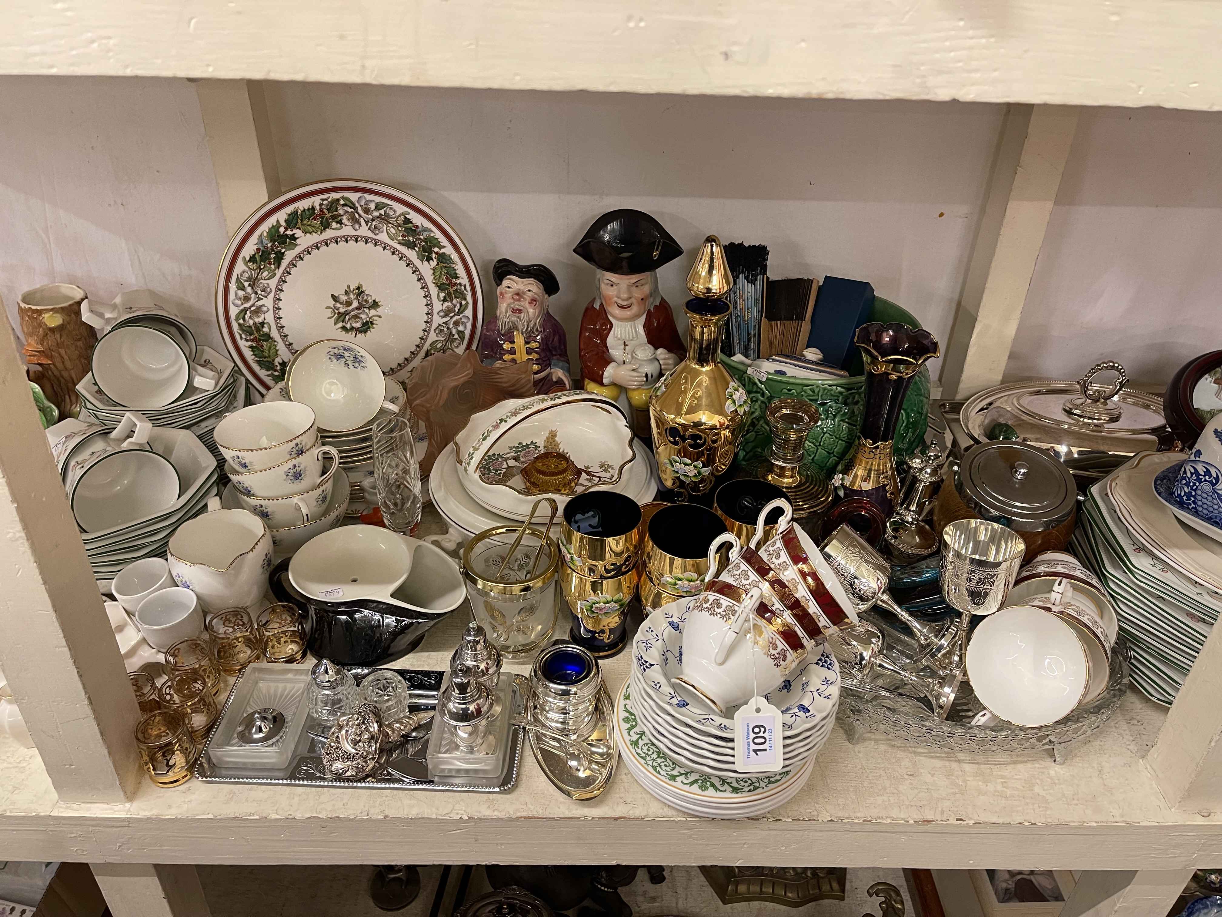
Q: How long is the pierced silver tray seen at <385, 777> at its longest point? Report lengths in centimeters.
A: 28.6
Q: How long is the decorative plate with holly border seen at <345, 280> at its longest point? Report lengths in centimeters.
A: 28.5
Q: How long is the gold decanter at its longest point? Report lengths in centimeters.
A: 25.6
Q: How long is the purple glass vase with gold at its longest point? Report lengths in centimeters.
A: 17.2
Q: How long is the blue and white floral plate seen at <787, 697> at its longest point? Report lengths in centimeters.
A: 17.4
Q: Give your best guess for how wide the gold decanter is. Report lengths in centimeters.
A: 8.6
